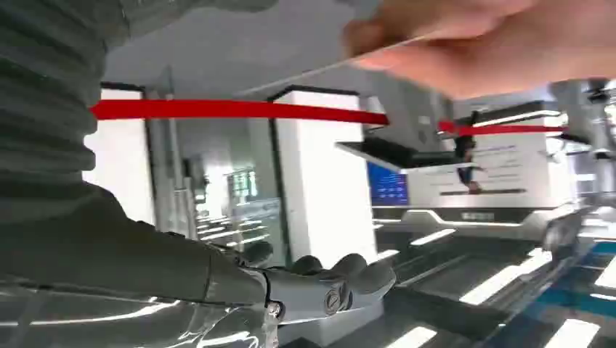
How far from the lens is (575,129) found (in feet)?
7.723

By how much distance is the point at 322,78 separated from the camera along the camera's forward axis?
329.8 centimetres

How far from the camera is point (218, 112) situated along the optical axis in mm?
882

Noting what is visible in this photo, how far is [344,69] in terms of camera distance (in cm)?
320.5

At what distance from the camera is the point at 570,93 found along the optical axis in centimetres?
232.3
